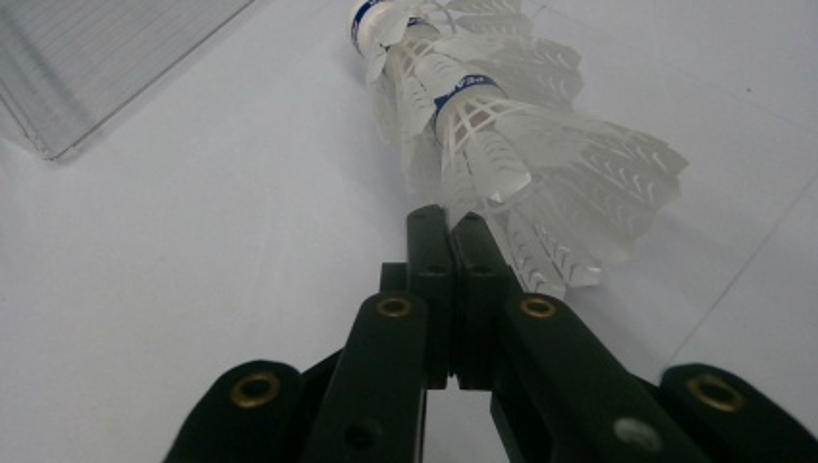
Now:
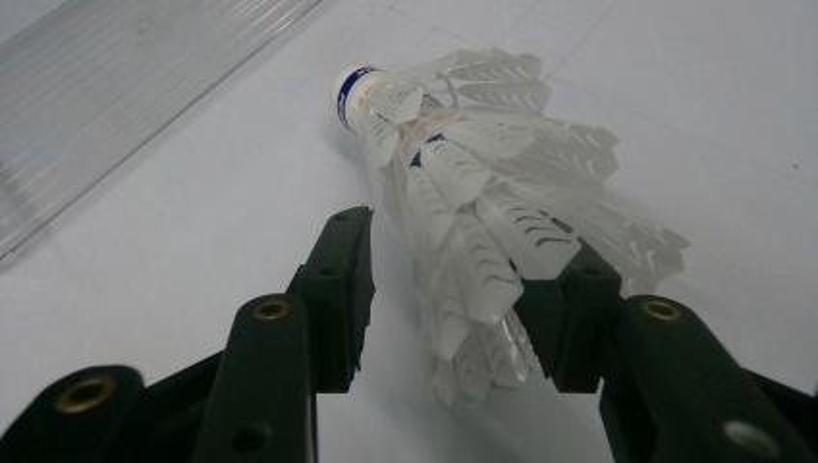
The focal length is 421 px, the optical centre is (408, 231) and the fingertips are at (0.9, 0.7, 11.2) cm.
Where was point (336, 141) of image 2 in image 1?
[348, 62]
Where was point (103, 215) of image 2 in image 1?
[147, 119]
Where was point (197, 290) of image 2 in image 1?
[229, 180]
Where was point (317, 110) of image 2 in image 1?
[333, 34]
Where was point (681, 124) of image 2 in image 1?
[657, 52]
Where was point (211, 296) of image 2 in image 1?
[240, 185]
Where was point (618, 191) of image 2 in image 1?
[585, 110]
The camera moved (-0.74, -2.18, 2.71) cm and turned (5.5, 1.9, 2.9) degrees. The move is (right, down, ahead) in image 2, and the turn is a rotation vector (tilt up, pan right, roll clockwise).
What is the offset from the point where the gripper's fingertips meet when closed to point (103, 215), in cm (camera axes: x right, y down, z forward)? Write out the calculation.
Match in image 1: (147, 119)
Lens distortion: small
Corrected for the turn = (147, 119) rotated by (-5.5, -1.9, -2.9) degrees = (128, 173)
Disparity in y = 173 - 215 = -42 px
Pixels from centre = 173 - 231 = -58 px
Depth = (focal length * move down - pixels from centre * move ahead) / disparity = (421 * (-2.18) - (-58) * 2.71) / (-42) = (-917.78 - (-157.18)) / (-42) = -760.6 / (-42) = 18.1 cm
Right of the camera: about -13.3 cm
Down from the camera: about -0.7 cm
From the fingertips = (right, down, depth) - fingertips = (-13.3, -0.7, 18.1) - (0.9, 0.7, 11.2) = (-14.2, -1.4, 6.9) cm
Is that point where the fingertips would close? no
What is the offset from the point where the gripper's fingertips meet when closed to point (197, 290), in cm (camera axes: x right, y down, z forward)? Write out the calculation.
Match in image 1: (229, 180)
Lens distortion: small
Corrected for the turn = (229, 180) rotated by (-5.5, -1.9, -2.9) degrees = (212, 230)
Disparity in y = 230 - 290 = -60 px
Pixels from centre = 230 - 231 = -1 px
Depth = (focal length * move down - pixels from centre * move ahead) / disparity = (421 * (-2.18) - (-1) * 2.71) / (-60) = (-917.78 - (-2.71)) / (-60) = -915.07 / (-60) = 15.3 cm
Right of the camera = (x - centre x) * depth / focal length = (197 - 408) * 15.3 / 421 = -7.7 cm
Down from the camera = (y - centre y) * depth / focal length = (290 - 231) * 15.3 / 421 = 2.1 cm
From the fingertips = (right, down, depth) - fingertips = (-7.7, 2.1, 15.3) - (0.9, 0.7, 11.2) = (-8.6, 1.4, 4.1) cm
Is that point where the fingertips would close? no
